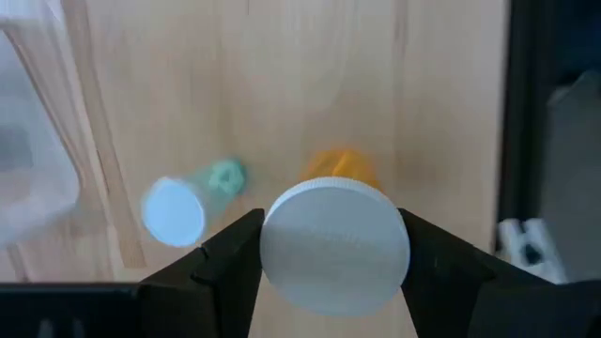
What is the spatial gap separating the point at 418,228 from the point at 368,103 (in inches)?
3.52

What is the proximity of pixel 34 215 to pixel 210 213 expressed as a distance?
16.2cm

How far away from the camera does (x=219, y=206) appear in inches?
5.53

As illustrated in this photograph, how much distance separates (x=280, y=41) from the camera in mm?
157

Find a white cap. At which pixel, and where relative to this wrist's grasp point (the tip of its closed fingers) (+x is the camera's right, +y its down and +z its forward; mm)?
[189,201], offset (-53, -8, 4)

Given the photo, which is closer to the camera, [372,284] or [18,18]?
[372,284]

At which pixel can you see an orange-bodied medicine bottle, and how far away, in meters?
(335, 246), 0.087 meters

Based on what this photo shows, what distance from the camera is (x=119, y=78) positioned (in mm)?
172

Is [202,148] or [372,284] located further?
[202,148]

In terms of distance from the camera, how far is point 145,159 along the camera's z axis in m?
0.182

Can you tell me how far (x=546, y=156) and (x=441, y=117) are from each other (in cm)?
5.7

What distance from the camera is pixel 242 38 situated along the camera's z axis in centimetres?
15.9

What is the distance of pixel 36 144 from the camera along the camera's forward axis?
0.188 meters

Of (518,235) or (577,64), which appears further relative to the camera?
(518,235)

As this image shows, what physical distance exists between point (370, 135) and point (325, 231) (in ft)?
0.296

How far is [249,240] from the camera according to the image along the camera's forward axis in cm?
8.4

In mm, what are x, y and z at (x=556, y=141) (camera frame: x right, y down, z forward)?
(129, -15, 153)

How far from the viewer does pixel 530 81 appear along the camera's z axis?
147mm

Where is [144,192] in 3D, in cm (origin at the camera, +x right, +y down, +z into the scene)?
(-9.8, 1.3, 18.8)
